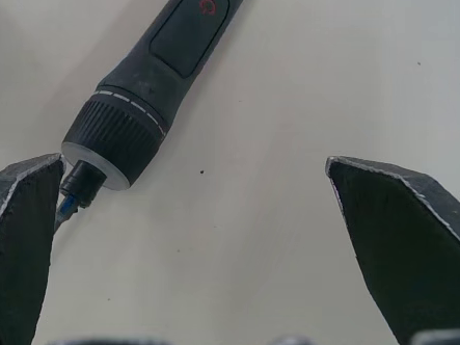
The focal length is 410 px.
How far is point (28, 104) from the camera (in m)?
0.194
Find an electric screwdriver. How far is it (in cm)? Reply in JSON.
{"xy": [120, 128], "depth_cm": 16.2}
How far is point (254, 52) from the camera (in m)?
0.225
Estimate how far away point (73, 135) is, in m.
0.164
